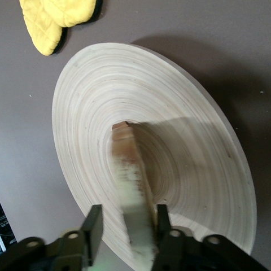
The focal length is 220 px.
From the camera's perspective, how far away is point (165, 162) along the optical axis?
0.803 feet

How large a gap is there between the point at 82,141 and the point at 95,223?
0.212 m

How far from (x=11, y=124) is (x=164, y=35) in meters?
0.579

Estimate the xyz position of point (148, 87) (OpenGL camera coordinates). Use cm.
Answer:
(1.2, 4.6, -21.3)

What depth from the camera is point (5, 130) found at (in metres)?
0.716

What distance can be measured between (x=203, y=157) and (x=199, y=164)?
1.2 centimetres

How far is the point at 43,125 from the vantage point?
1.580ft

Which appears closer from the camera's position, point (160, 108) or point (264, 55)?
point (264, 55)

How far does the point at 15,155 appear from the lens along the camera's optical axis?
2.384 feet

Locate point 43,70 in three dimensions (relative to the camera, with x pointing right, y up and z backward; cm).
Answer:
(-16.9, 11.9, -40.7)

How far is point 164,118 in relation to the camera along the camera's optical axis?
0.714 ft

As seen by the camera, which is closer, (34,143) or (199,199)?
(199,199)

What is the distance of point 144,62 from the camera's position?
197mm

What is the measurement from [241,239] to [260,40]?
16.0 centimetres

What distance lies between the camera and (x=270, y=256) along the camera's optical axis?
20.7 cm

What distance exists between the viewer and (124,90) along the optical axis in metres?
0.240

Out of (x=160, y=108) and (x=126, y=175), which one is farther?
(x=160, y=108)
